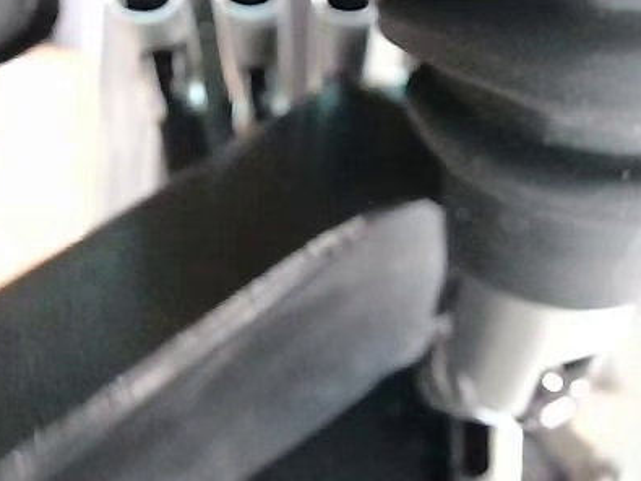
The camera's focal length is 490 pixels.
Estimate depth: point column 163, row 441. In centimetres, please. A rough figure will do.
about 10 cm
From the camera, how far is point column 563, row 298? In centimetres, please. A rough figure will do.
about 9 cm
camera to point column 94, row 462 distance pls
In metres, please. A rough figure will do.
about 0.09 m
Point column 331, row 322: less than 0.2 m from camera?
yes
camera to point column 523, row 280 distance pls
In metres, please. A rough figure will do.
about 0.09 m
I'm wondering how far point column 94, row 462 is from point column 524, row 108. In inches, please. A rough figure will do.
about 4 in
